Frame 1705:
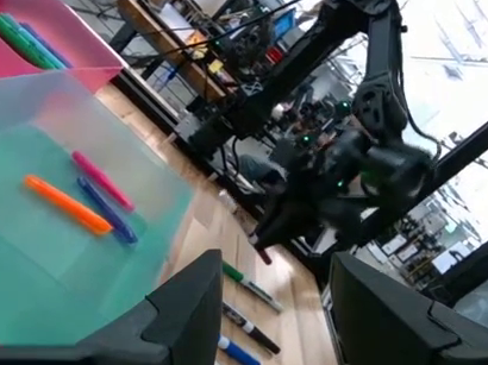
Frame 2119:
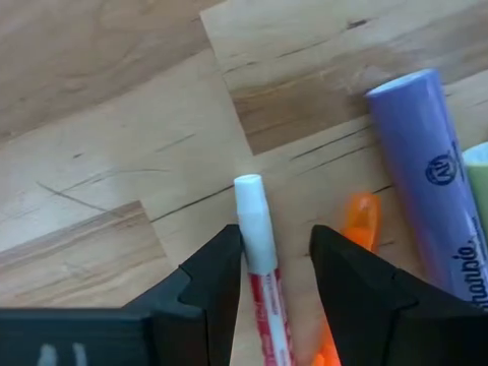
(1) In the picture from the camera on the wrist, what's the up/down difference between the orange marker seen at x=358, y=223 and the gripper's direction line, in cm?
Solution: 1.1 cm up
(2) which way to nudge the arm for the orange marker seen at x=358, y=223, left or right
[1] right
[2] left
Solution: 1
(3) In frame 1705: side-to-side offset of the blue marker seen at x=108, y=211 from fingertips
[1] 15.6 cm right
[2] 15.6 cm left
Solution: 2
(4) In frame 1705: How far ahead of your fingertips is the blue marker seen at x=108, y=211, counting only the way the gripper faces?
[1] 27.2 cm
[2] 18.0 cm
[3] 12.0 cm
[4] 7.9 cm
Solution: 1
